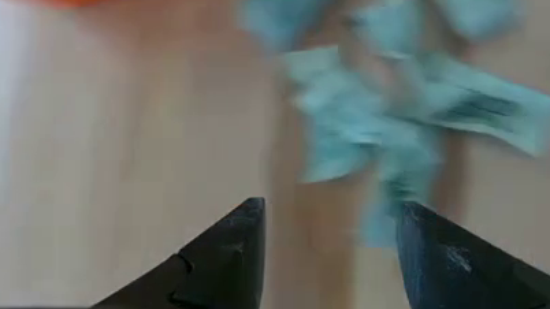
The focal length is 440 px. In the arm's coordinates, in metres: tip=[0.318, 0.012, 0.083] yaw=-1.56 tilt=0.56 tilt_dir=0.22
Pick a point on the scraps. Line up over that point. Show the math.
Scraps: pixel (404, 130)
Where the gripper would land: (347, 230)
Gap right in the picture ≈ 0.024 m
Gap up in the picture ≈ 0.041 m
Picture right, in the arm's axes = (cos(yaw), sin(yaw)) = (cos(-1.56), sin(-1.56)) = (0.011, -1.000)
Picture up, in the arm's axes = (-sin(yaw), cos(yaw)) = (1.000, 0.011)
Move = gap right * picture right + gap up * picture up = 0.024 * (0.011, -1.000) + 0.041 * (1.000, 0.011) = (0.041, -0.024) m
New position = tip + move = (0.318, 0.012) + (0.041, -0.024) = (0.359, -0.012) m
Length of the move = sqrt(0.041^2 + (-0.024)^2) = 0.048 m
Lined up before moving (within 0.02 m)? 0.048 >= 0.02, so no
